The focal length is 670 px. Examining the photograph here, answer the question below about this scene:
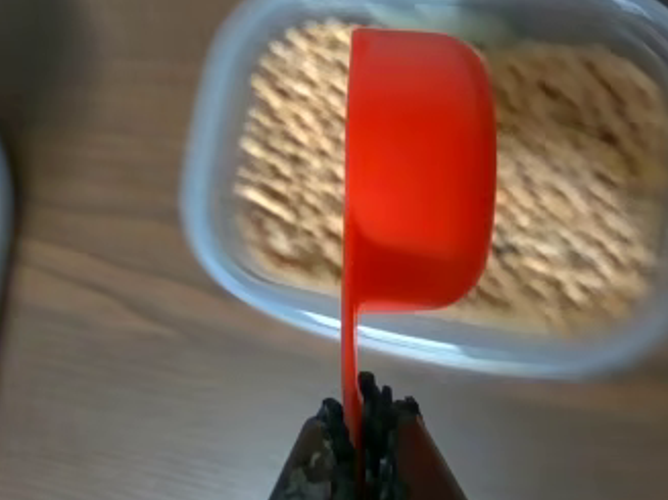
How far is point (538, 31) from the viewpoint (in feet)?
0.688

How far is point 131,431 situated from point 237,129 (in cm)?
15.4

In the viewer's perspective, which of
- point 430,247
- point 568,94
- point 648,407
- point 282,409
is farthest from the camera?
point 282,409

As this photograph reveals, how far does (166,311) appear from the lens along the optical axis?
30.3 centimetres

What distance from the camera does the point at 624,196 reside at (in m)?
0.200

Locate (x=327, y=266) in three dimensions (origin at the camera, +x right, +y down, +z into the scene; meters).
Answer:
(-0.002, 0.005, 0.228)

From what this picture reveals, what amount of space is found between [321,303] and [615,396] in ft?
0.391

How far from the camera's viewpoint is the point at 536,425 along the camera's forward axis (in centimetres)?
25.3

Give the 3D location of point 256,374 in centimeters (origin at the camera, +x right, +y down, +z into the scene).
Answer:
(-3.3, 5.3, 28.8)

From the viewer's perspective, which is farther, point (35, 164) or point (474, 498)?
point (35, 164)

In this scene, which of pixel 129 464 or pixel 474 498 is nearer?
pixel 474 498

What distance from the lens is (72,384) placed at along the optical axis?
1.031 feet

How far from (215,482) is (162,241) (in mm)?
109

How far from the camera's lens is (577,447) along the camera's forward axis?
248mm

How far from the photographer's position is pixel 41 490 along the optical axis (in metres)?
0.314

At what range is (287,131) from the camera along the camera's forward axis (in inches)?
9.25

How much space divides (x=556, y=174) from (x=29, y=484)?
0.275 m

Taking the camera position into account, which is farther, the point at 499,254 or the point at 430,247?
the point at 499,254

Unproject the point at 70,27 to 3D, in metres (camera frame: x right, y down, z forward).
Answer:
(-0.134, -0.114, 0.335)

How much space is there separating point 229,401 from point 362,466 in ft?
0.708

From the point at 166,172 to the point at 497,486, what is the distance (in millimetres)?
197

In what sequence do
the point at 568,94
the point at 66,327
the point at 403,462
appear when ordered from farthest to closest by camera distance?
1. the point at 66,327
2. the point at 568,94
3. the point at 403,462

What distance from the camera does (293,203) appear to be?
0.762 feet
